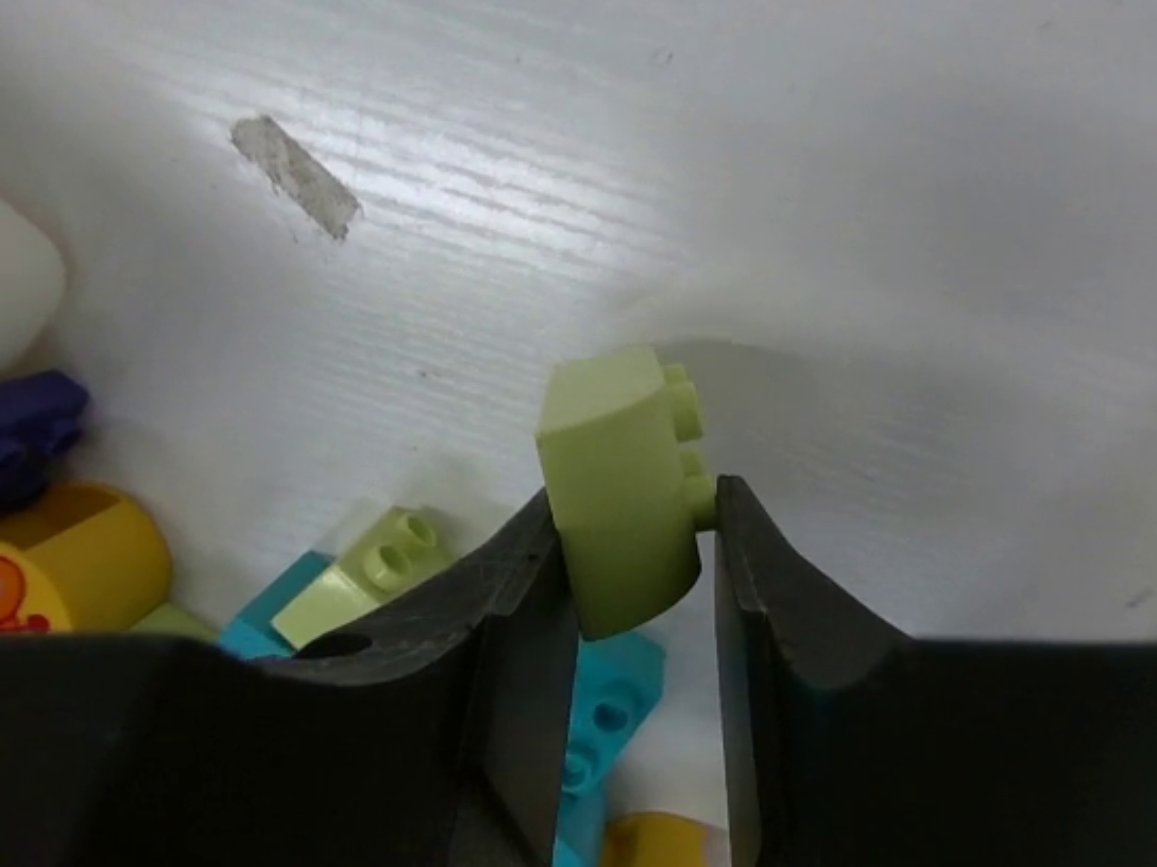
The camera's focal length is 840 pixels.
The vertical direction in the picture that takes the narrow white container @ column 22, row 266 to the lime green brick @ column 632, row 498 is down.
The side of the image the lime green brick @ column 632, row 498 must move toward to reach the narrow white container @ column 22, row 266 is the left.
